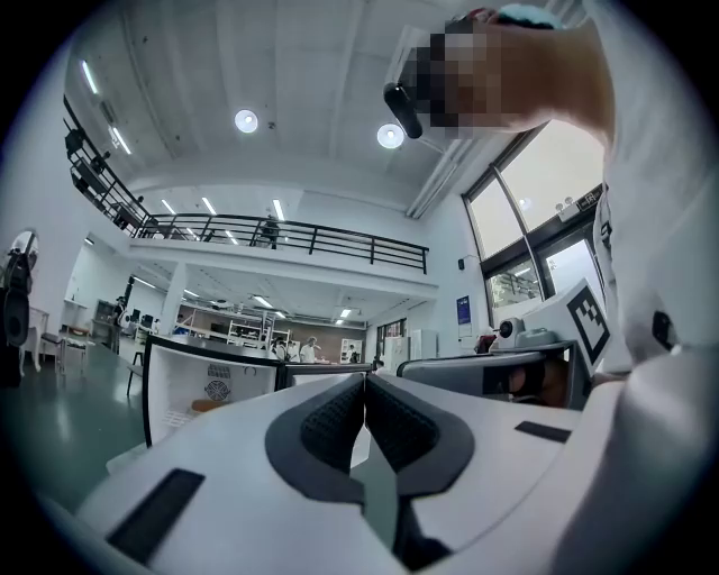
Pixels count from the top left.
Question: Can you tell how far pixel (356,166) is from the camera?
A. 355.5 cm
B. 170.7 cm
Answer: A

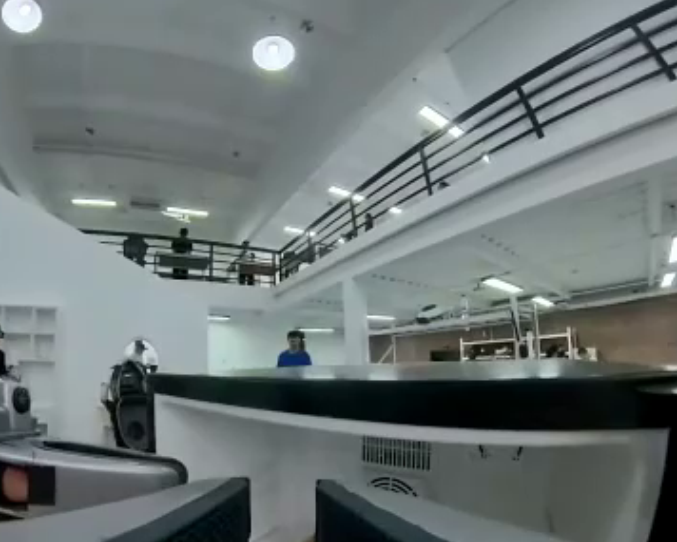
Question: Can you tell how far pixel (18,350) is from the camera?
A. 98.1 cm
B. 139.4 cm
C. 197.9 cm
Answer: C

